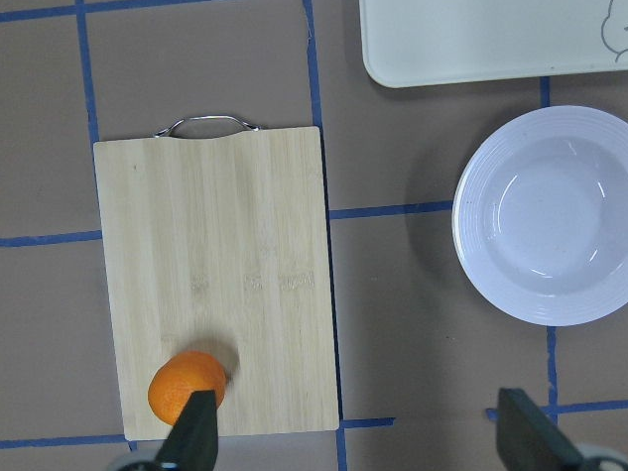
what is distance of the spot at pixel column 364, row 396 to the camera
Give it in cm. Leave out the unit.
51.5
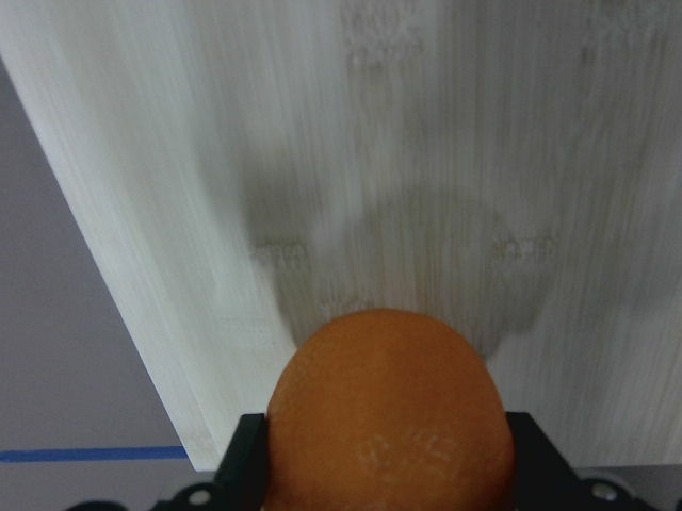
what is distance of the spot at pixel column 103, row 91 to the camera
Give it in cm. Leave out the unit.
12.9
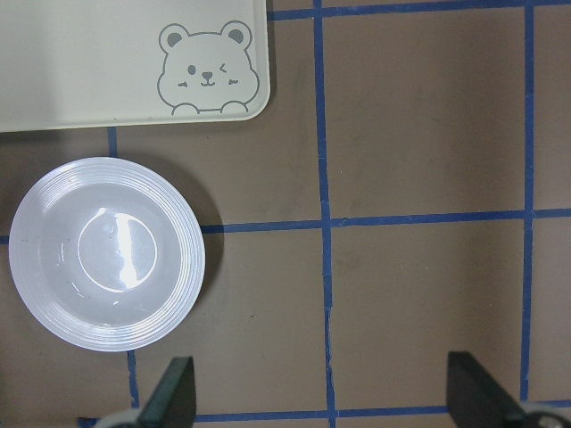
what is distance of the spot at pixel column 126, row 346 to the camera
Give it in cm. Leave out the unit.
47.7
